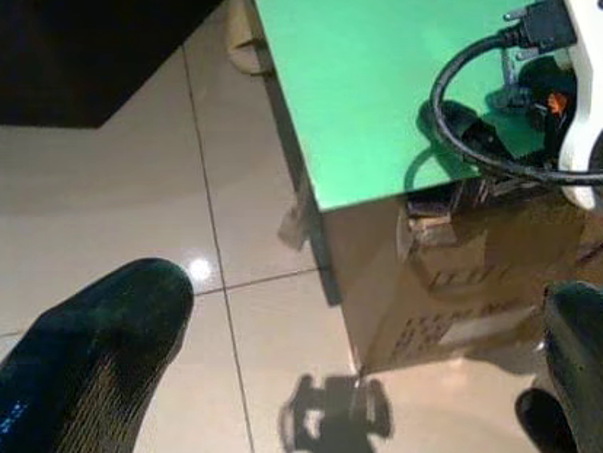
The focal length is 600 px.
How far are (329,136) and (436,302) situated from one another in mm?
248

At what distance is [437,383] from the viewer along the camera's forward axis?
823mm

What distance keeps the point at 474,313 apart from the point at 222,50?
0.667 metres

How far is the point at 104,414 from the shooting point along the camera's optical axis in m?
0.072

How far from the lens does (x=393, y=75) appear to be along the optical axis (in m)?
0.366

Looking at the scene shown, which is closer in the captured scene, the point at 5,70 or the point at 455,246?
the point at 455,246

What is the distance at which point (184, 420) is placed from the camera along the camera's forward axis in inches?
31.87

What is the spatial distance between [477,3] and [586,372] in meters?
0.352

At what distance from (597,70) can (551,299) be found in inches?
7.70

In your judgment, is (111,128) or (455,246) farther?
(111,128)

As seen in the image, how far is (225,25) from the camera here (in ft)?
3.488

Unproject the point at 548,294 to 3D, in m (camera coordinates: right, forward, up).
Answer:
(0.043, 0.103, -0.012)

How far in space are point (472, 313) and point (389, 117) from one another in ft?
1.048

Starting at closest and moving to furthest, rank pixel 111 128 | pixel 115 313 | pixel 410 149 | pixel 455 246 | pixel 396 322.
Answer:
pixel 115 313 → pixel 410 149 → pixel 455 246 → pixel 396 322 → pixel 111 128

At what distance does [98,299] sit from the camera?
8.1cm

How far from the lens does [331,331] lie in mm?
855

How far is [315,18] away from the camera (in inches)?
15.23

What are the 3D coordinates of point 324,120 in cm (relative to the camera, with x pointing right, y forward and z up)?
(1.4, 35.5, 6.2)

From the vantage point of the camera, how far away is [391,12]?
0.387 metres

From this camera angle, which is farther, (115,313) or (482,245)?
(482,245)

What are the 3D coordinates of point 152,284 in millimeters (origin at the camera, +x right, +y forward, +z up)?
(-23, 92, -9)

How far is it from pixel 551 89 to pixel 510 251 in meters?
0.163

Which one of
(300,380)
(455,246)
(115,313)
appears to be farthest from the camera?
(300,380)
